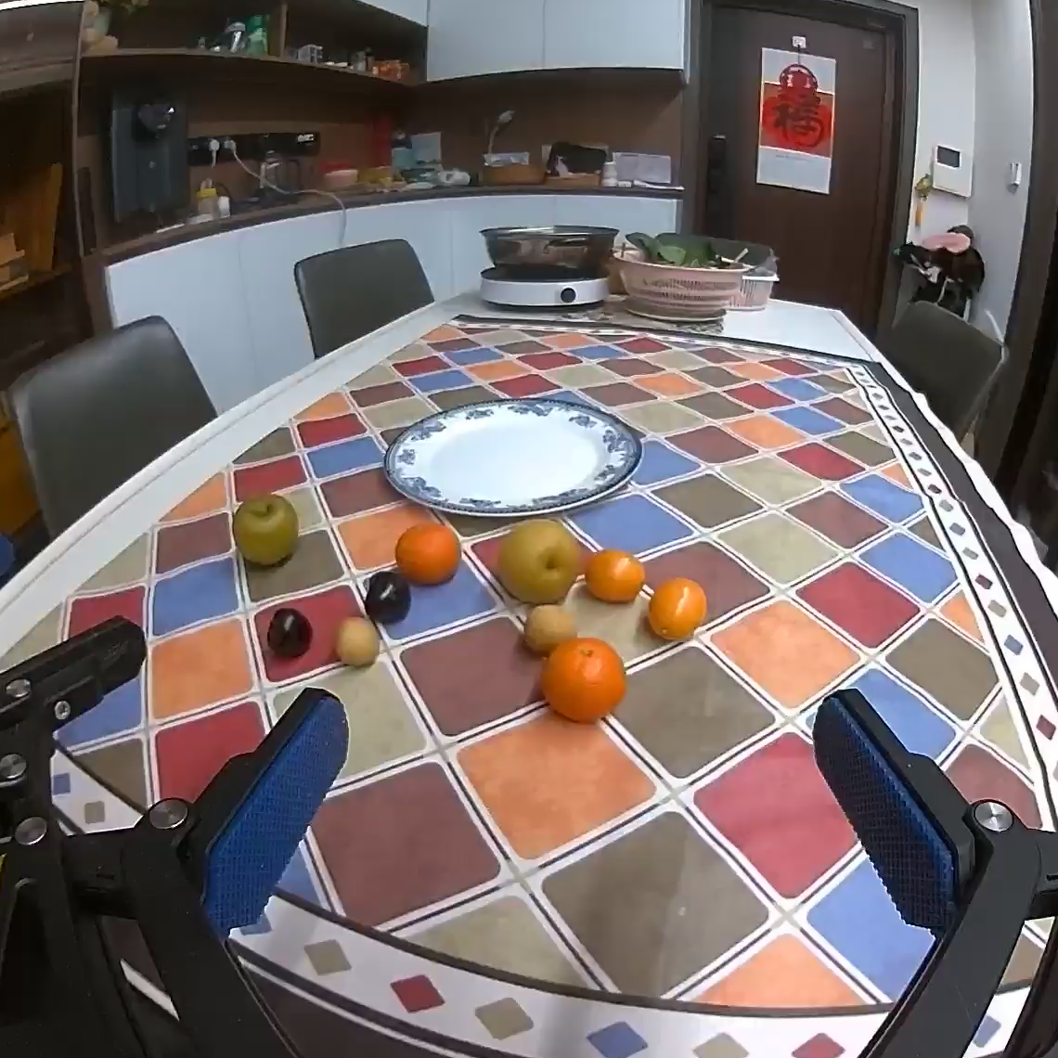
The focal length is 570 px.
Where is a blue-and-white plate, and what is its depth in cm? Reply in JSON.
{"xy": [507, 456], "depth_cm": 48.8}
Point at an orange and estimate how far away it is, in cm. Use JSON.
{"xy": [579, 677], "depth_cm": 25.1}
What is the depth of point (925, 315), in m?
0.85
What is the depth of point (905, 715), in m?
0.26
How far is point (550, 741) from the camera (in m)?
0.25
